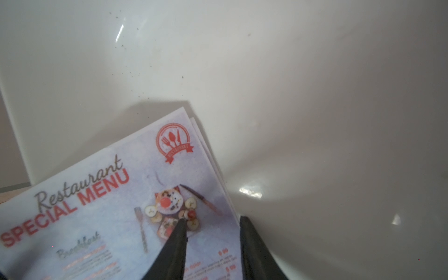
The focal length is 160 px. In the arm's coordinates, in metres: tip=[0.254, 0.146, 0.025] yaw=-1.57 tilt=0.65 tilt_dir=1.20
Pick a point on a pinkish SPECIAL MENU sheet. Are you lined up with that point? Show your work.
Pinkish SPECIAL MENU sheet: pixel (89, 225)
Spot straight below the gripper: (216, 227)
Gap right in the picture: about -0.059 m
Gap up in the picture: about 0.003 m
Picture right, in the arm's axes = (cos(yaw), sin(yaw)) = (cos(-1.57), sin(-1.57)) = (0.001, -1.000)
Picture up, in the arm's axes = (-sin(yaw), cos(yaw)) = (1.000, 0.001)
Move = gap right * picture right + gap up * picture up = -0.059 * (0.001, -1.000) + 0.003 * (1.000, 0.001) = (0.003, 0.059) m
New position = tip + move = (0.254, 0.146) + (0.003, 0.059) = (0.257, 0.205) m
Length of the move = sqrt(0.003^2 + 0.059^2) = 0.059 m
Lined up (within 0.02 m)? 0.059 >= 0.02, so no
